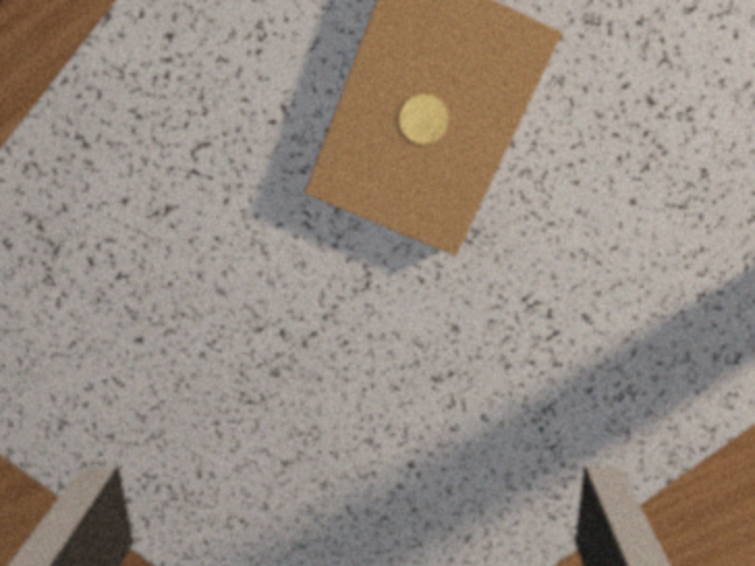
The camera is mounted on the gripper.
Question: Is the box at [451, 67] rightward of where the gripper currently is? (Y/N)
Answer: Y.

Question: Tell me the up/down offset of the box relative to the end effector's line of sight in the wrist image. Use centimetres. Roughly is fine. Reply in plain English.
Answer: Go 7 cm up.

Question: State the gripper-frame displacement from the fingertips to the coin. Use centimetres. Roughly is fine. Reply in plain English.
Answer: Move 2 cm to the right, 5 cm up and 22 cm forward.

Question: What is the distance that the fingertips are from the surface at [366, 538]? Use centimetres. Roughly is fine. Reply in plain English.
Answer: 33 cm from the fingertips.

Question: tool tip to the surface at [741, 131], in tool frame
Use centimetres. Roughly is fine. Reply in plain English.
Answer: Shift 19 cm to the right, 4 cm up and 24 cm forward.

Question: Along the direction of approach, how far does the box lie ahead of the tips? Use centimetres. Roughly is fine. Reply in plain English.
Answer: About 22 cm.

